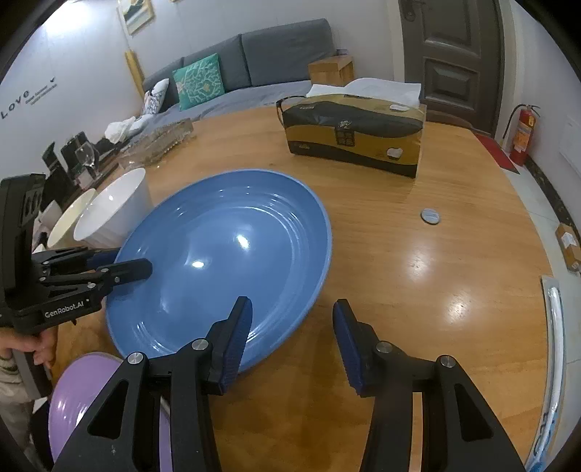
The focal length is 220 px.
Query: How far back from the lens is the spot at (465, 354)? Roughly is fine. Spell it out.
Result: ninety-seven millimetres
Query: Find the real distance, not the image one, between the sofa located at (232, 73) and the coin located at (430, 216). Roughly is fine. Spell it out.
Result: one thousand seven hundred eighteen millimetres
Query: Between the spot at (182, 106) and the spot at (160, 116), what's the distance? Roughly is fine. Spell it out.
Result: one hundred eighty-eight millimetres
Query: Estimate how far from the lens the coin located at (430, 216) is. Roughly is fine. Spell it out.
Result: one hundred seventy millimetres
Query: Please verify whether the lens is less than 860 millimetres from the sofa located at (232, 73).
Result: nope
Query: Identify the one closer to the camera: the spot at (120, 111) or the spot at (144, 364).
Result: the spot at (144, 364)
